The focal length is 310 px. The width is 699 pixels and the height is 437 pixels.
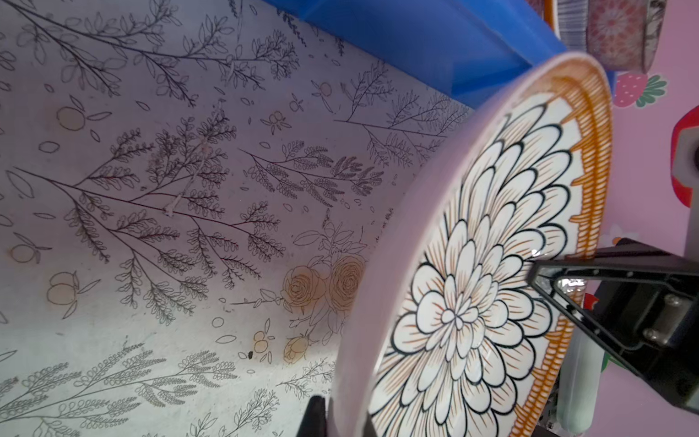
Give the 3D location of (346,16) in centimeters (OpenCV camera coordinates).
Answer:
(-0.2, -10.5, 17.9)

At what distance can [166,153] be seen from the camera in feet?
0.493

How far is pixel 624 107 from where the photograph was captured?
648mm

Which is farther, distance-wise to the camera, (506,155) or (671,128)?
(671,128)

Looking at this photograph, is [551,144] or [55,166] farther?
[551,144]

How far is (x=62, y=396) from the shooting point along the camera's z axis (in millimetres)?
128

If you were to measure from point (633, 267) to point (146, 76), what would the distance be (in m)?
0.269

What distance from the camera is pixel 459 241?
0.473ft

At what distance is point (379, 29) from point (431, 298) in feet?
0.490

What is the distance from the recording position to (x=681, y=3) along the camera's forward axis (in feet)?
1.988

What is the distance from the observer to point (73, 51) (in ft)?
0.419

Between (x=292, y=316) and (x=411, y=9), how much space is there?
0.583ft

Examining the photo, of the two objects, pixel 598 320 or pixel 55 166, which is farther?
pixel 598 320

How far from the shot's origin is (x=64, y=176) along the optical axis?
0.127 metres

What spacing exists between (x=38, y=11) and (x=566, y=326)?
0.307 meters

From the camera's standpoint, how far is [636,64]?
0.209m

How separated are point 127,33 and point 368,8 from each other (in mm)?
116

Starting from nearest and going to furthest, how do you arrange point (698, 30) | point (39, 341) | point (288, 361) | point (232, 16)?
point (39, 341) < point (232, 16) < point (288, 361) < point (698, 30)

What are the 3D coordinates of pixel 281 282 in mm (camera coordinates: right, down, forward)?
(-43, 39, 191)

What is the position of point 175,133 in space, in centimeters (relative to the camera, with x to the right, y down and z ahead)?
(-8.7, -3.9, 15.3)

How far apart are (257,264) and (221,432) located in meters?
0.095

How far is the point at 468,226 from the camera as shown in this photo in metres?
0.146

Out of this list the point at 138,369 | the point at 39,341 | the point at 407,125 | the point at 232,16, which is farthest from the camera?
the point at 407,125
